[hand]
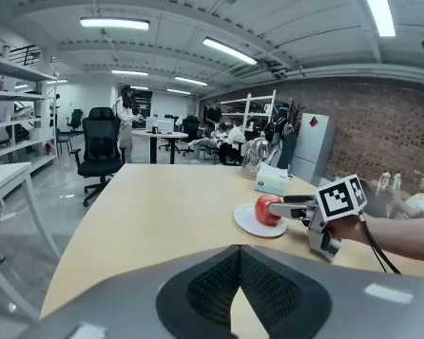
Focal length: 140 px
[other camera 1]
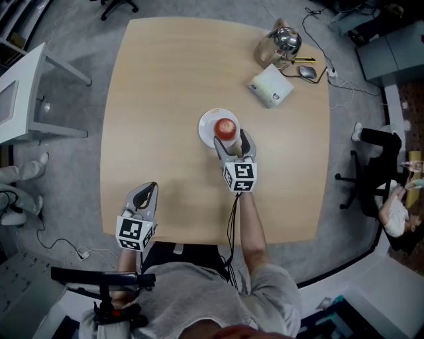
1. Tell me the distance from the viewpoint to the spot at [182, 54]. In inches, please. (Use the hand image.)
Approximately 129.5 inches.
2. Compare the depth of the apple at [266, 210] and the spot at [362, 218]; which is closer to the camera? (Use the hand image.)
The spot at [362, 218], it seems.
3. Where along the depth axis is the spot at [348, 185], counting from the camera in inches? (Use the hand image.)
I'd say 6.9 inches.
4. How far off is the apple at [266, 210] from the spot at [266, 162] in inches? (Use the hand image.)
About 15.1 inches.
